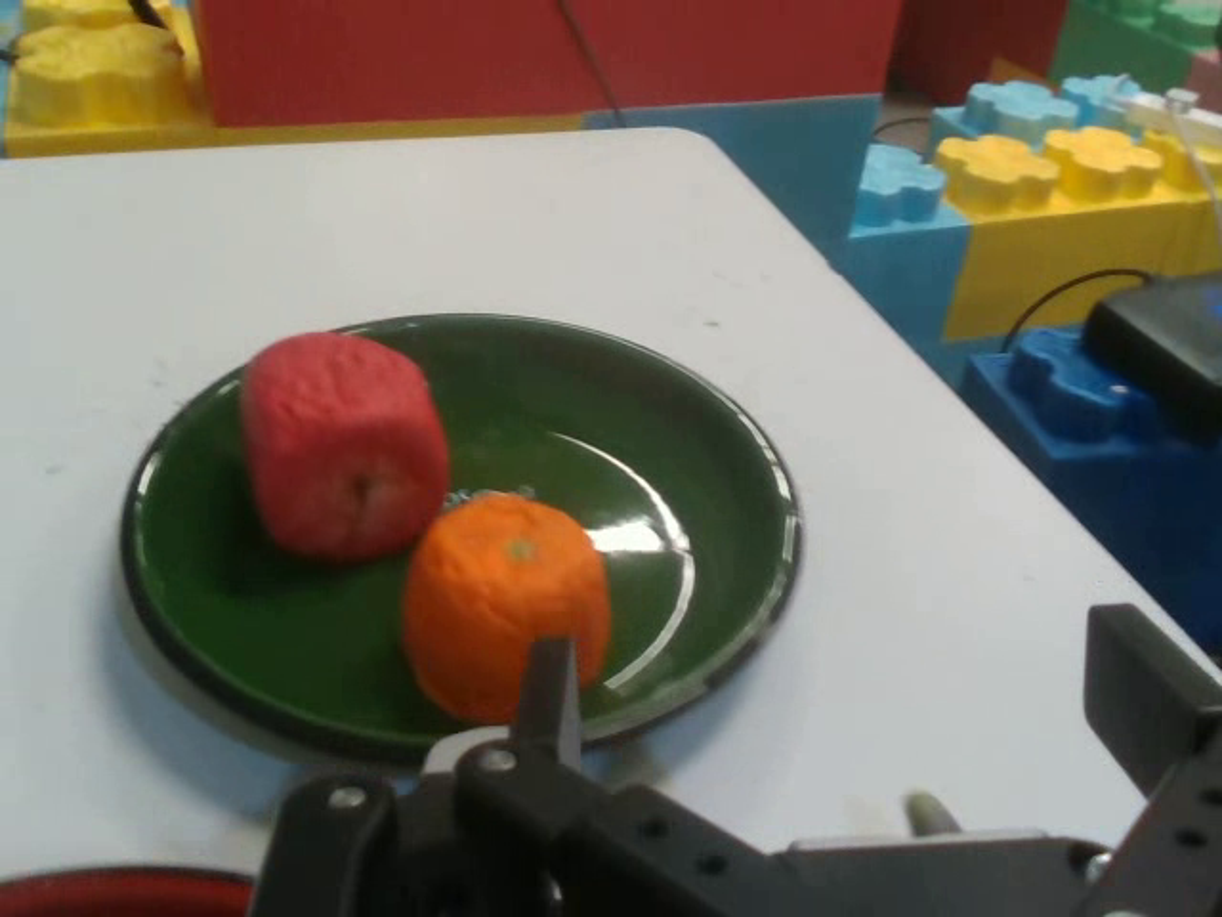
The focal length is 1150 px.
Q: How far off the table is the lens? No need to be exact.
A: ~290 mm
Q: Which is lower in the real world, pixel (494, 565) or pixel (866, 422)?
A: pixel (866, 422)
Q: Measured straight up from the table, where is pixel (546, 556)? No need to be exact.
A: ~50 mm
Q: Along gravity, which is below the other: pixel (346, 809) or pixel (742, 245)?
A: pixel (742, 245)
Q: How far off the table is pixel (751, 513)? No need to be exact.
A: ~25 mm
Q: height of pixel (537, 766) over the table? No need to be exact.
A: ~181 mm
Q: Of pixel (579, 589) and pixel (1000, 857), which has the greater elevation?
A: pixel (1000, 857)
